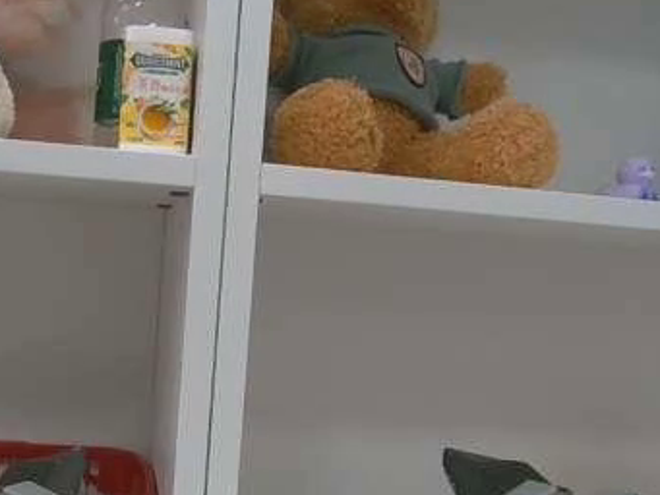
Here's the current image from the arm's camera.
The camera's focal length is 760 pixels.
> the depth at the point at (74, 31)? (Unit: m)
Roughly 0.610 m.
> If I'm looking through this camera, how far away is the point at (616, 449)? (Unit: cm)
Roughly 78.0 cm.
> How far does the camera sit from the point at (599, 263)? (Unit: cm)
Roughly 77.1 cm.
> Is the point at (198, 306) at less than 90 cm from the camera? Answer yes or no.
Yes.
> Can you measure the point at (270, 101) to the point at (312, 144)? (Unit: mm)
Roughly 124 mm.
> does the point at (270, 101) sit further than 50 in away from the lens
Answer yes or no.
No.
